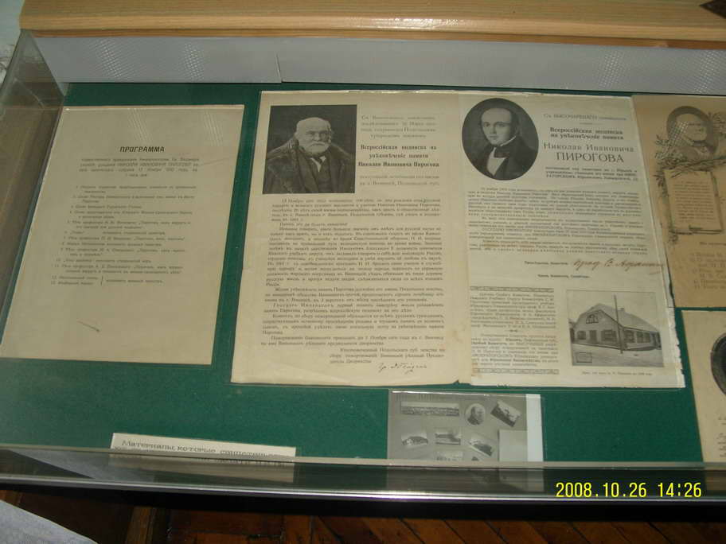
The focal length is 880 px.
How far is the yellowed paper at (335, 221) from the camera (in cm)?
88.5
